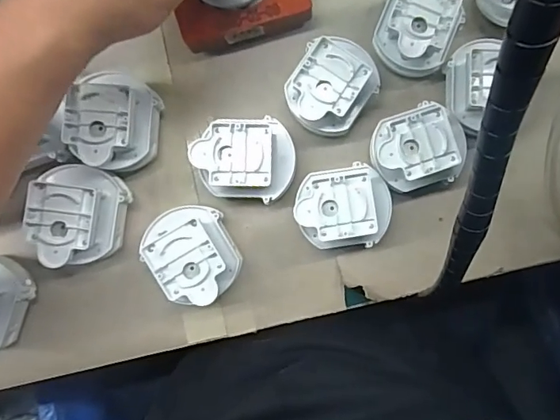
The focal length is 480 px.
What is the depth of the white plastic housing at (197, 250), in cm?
35.4
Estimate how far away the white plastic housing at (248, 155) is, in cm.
35.9
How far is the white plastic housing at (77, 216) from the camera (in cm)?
35.1
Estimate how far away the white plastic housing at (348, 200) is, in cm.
36.0
